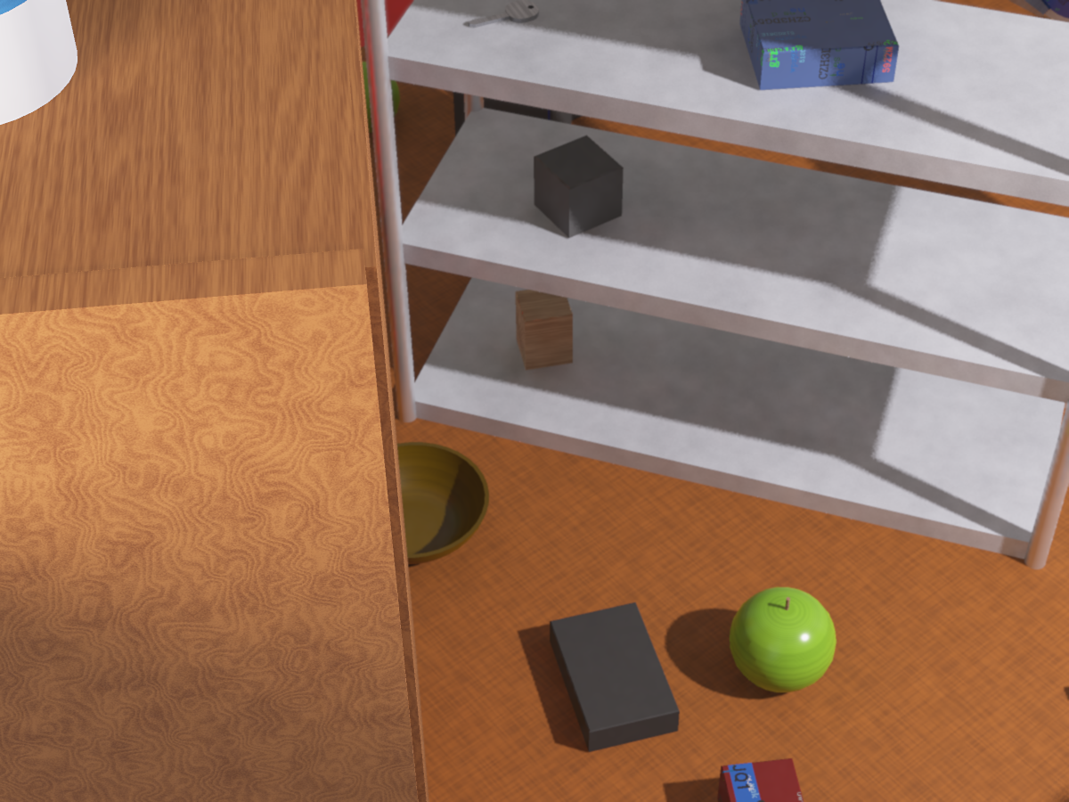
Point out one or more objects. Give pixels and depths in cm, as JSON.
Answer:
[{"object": "box", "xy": [613, 676], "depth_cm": 115.7}]

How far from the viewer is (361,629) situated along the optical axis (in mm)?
676

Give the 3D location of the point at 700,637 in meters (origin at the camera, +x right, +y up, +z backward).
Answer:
(0.110, -0.157, -1.208)

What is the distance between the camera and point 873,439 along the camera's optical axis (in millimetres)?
1311

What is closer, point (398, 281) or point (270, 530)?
point (270, 530)

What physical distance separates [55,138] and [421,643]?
2.128 ft

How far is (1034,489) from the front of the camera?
1275 mm

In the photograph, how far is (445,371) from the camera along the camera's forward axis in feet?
4.484

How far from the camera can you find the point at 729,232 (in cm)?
124.3

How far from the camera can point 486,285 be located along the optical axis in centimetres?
143.6

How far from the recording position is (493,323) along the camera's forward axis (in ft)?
4.606

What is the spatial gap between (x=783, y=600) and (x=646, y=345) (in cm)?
29.8

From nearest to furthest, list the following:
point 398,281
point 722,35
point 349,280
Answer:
point 349,280 → point 722,35 → point 398,281

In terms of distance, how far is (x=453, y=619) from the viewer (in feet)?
4.004

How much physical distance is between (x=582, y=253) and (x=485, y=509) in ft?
0.614

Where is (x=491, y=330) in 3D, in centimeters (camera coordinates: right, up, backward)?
(-3.3, 5.5, -139.9)

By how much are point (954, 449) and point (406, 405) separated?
0.399m

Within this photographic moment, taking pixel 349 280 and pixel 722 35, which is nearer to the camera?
pixel 349 280
